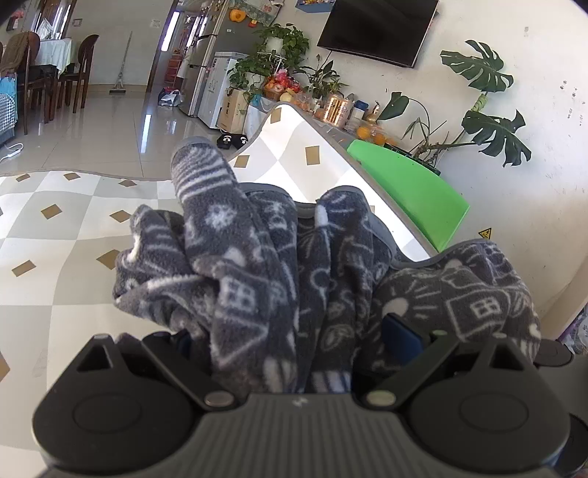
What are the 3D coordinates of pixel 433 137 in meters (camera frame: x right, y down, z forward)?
(0.673, -0.589, 1.180)

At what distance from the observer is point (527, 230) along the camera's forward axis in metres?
0.885

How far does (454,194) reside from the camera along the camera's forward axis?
17.44 inches

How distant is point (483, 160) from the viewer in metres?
0.995

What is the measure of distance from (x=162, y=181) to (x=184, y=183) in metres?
0.687

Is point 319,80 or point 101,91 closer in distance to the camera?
point 319,80

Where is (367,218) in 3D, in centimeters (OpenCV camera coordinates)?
(3.9, -2.1, 15.6)

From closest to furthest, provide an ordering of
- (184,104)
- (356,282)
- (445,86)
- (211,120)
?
(356,282) → (445,86) → (211,120) → (184,104)

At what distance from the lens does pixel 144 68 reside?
9.825 feet

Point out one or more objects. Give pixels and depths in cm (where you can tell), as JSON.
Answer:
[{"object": "checkered tablecloth", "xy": [74, 235], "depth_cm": 37.4}, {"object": "grey fleece garment", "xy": [257, 279]}, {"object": "green chair", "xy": [411, 191], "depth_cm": 49.0}, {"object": "wall television", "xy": [374, 29], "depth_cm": 123.3}]

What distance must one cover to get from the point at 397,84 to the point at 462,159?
1.955 feet

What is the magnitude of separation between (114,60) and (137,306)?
186.31 inches

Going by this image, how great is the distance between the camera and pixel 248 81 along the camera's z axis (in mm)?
1758

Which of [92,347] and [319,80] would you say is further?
[319,80]

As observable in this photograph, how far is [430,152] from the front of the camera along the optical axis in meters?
1.163

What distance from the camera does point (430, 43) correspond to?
3.392ft

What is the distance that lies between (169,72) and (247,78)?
8.620 ft

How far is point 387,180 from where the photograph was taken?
0.510m
